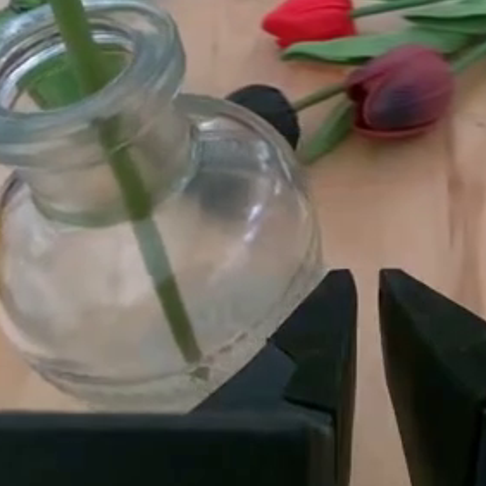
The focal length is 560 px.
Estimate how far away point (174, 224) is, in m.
0.089
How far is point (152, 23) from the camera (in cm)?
8.5
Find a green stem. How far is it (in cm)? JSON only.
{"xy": [130, 180], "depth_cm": 8.2}
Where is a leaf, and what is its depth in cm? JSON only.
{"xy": [352, 50], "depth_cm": 24.5}
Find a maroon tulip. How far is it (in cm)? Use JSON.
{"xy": [402, 87], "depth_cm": 21.3}
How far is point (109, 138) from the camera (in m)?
0.076
